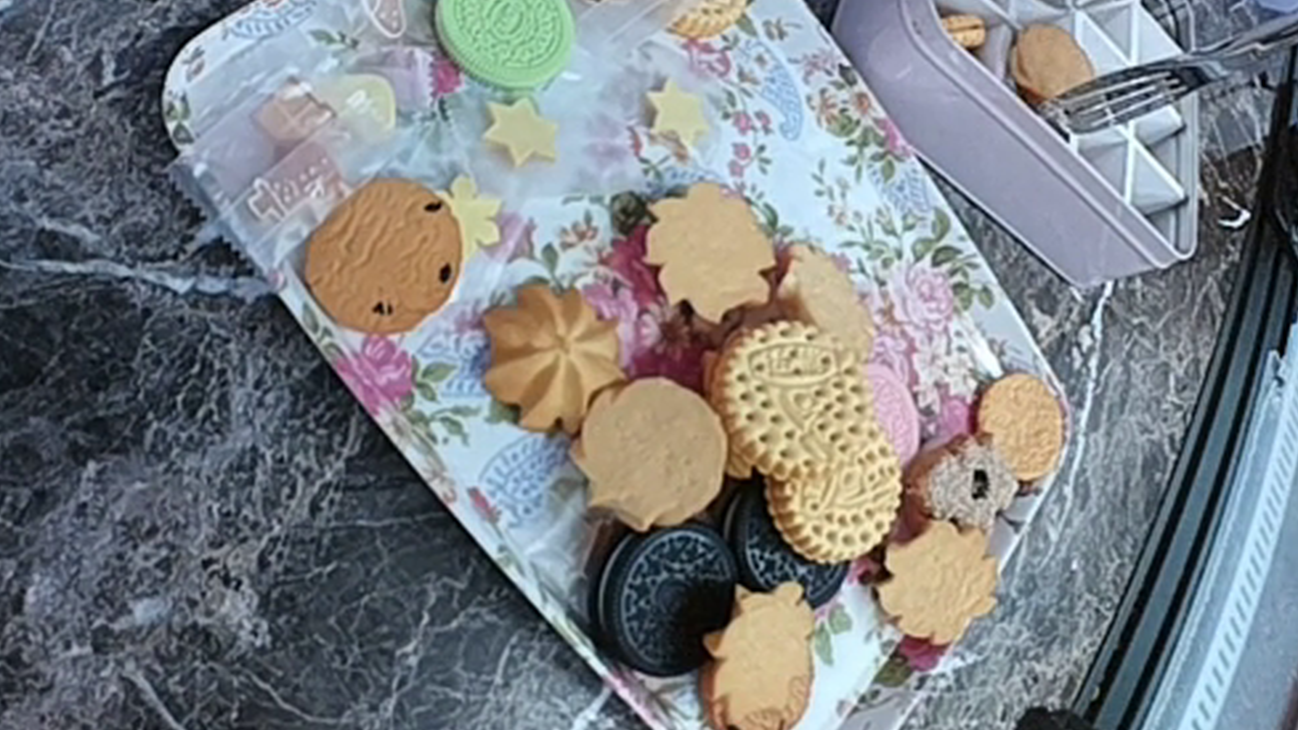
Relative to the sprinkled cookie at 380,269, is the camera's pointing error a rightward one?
yes
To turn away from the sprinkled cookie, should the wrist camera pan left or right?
right
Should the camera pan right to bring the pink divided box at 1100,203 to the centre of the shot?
yes
